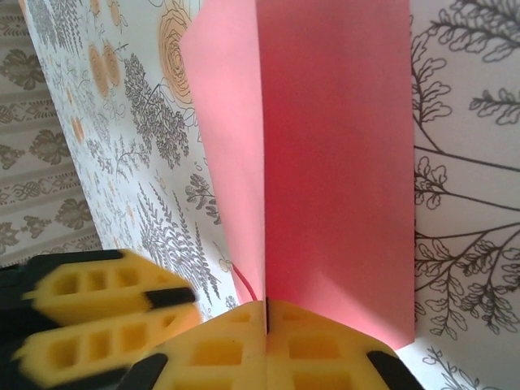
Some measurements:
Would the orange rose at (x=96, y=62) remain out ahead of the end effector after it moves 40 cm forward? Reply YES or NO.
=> NO
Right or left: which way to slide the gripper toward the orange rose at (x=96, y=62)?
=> Pretty sure it's left.
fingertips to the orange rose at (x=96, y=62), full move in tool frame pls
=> You'd move 13.0 cm to the left, 6.1 cm up and 19.8 cm forward.
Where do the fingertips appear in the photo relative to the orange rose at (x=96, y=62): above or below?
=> The fingertips appear below the orange rose at (x=96, y=62) in the photo.
